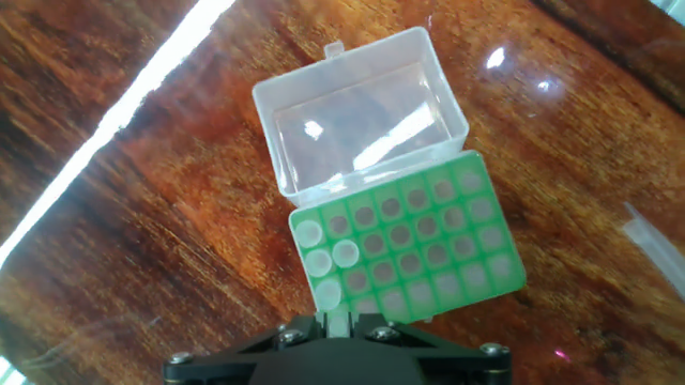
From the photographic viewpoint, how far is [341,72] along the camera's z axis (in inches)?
16.59

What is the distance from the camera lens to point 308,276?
0.293 m

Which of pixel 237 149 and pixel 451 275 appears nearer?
pixel 451 275

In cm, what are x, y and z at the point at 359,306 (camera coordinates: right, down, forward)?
(0.8, 7.1, 29.2)

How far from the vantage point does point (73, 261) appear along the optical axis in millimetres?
439

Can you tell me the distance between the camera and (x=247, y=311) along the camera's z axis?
431 mm

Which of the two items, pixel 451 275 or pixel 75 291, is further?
pixel 75 291

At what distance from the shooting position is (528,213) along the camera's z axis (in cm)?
42.2

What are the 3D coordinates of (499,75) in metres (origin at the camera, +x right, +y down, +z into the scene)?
(0.134, -0.099, 0.424)

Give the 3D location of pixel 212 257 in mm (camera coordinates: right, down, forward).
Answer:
(-119, 62, 433)

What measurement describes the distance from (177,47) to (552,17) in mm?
333

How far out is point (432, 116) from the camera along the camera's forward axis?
42.4cm

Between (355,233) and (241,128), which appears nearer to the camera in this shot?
(355,233)

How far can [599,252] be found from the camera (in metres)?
0.419

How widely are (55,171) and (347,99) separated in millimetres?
272

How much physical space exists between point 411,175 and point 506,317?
0.655 ft

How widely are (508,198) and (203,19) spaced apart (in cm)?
31.4

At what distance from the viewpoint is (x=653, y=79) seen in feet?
1.373

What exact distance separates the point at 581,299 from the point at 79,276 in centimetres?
44.4

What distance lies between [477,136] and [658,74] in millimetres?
163

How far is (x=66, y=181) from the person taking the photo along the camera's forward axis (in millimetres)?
440
